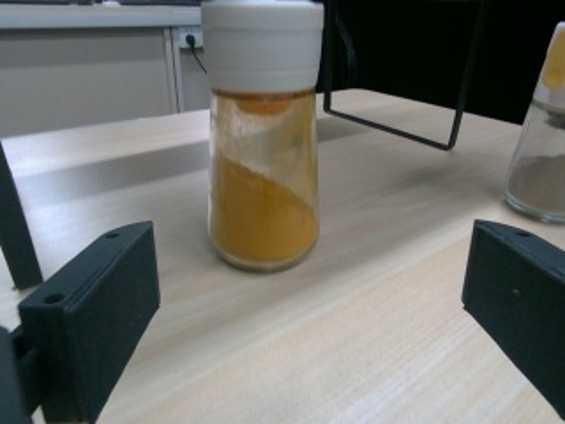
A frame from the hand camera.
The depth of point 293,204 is 9 inches.
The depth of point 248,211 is 9 inches.
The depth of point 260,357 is 7 inches.
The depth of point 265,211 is 9 inches.
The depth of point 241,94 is 7 inches.
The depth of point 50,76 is 48 inches.
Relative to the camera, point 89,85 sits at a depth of 51 inches.
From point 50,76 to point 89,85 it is 5 inches.
